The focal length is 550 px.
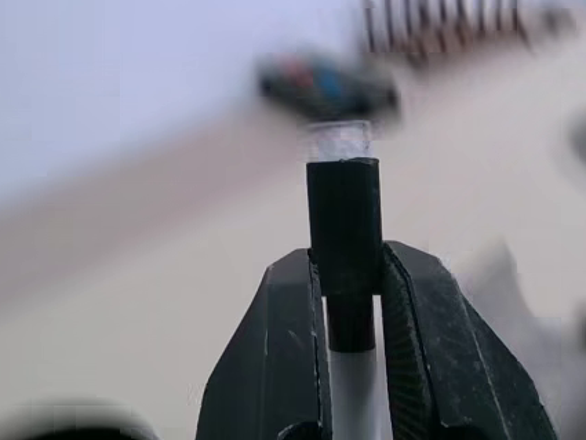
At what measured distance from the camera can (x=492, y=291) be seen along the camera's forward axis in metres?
0.325

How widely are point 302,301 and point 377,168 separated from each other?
2.8 centimetres

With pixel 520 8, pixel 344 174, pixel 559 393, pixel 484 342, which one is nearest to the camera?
pixel 484 342

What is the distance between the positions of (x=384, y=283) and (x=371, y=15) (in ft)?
2.338

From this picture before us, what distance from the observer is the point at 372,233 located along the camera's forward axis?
9.6cm

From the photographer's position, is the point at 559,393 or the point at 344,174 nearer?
the point at 344,174

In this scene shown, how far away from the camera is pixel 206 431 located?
6.2 centimetres

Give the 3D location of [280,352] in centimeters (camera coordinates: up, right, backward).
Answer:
(-1.7, -0.2, -7.0)

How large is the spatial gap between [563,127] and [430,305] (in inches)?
18.77

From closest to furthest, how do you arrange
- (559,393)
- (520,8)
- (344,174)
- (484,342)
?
(484,342), (344,174), (559,393), (520,8)

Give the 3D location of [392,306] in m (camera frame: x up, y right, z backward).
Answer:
(-0.014, 0.016, -0.086)

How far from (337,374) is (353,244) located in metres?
0.026

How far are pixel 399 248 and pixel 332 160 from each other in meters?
0.020

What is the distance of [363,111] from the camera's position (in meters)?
0.571

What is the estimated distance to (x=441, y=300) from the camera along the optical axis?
0.078 meters

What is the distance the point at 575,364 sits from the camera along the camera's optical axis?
0.271 meters

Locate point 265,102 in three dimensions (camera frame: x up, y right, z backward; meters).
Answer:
(0.143, -0.033, -0.660)

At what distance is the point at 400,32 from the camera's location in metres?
0.753

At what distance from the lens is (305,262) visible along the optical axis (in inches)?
3.78

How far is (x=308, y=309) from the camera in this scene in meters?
0.078

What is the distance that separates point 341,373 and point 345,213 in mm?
32
